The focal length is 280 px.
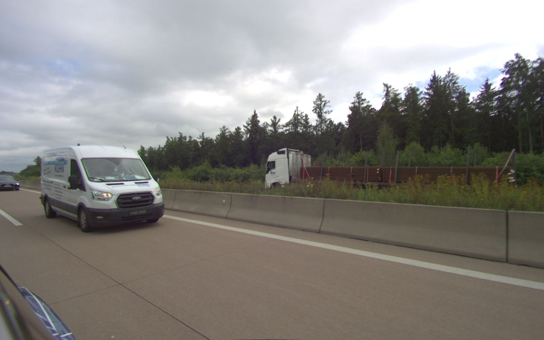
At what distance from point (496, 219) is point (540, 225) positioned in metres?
0.54

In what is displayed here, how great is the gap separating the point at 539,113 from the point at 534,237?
67.8m

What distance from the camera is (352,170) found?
18.5 m

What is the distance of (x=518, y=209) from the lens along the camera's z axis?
4.65m

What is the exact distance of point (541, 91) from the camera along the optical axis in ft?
186

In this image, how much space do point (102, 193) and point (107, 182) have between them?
0.70 meters

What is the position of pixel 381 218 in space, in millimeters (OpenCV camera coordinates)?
(2456, 1037, 6110)

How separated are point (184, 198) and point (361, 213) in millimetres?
7131

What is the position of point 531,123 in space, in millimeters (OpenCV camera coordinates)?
(54056, -8967, 57873)

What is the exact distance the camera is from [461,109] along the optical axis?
214ft

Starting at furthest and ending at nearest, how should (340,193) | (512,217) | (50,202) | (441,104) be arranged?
(441,104)
(50,202)
(340,193)
(512,217)

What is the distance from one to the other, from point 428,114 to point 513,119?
55.7ft

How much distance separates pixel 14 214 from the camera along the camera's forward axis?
1091 centimetres

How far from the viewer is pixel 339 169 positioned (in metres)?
19.2

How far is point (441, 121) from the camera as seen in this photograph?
64.2 metres

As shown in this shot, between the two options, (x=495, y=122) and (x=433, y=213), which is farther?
(x=495, y=122)

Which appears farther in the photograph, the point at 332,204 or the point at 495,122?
the point at 495,122

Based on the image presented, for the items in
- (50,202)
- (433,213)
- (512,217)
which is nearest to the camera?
(512,217)

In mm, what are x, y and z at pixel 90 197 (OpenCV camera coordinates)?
(-6277, 974, 9990)

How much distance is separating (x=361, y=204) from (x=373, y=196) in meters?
0.39

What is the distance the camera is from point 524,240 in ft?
14.9

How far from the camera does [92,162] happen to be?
1152 cm

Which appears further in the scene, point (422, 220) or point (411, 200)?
point (411, 200)
